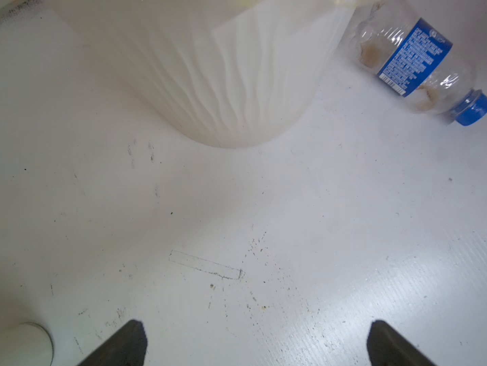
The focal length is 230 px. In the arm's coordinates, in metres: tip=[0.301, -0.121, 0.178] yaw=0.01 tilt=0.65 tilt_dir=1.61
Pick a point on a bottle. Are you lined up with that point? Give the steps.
Bottle: at (415, 63)
Going straight down, the gripper lands at: (259, 279)
Gap right in the picture ≈ 0.156 m
Gap up in the picture ≈ 0.200 m
Picture right, in the arm's axes = (cos(yaw), sin(yaw)) = (cos(0.01), sin(0.01)) = (1.000, 0.010)
Picture up, in the arm's axes = (-sin(yaw), cos(yaw)) = (-0.010, 1.000)
Move = gap right × picture right + gap up × picture up = 0.156 × (1.000, 0.010) + 0.200 × (-0.010, 1.000) = (0.154, 0.202) m
Goal = tip + move = (0.301, -0.121) + (0.154, 0.202) = (0.455, 0.081) m
Length of the move = √(0.154² + 0.202²) = 0.254 m
Lined up (within 0.02 m)? 0.254 ≥ 0.02, so no
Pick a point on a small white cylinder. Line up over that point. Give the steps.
Small white cylinder: at (2, 353)
Going straight down, the gripper lands at: (259, 279)
Gap right in the picture ≈ -0.241 m
Gap up in the picture ≈ -0.059 m
Picture right, in the arm's axes = (cos(yaw), sin(yaw)) = (cos(0.01), sin(0.01)) = (1.000, 0.010)
Picture up, in the arm's axes = (-sin(yaw), cos(yaw)) = (-0.010, 1.000)
Move = gap right × picture right + gap up × picture up = -0.241 × (1.000, 0.010) + (-0.059) × (-0.010, 1.000) = (-0.240, -0.061) m
Goal = tip + move = (0.301, -0.121) + (-0.240, -0.061) = (0.061, -0.182) m
Length of the move = √((-0.240)² + (-0.061)²) = 0.248 m
Already lined up (within 0.02 m)? 0.248 ≥ 0.02, so no
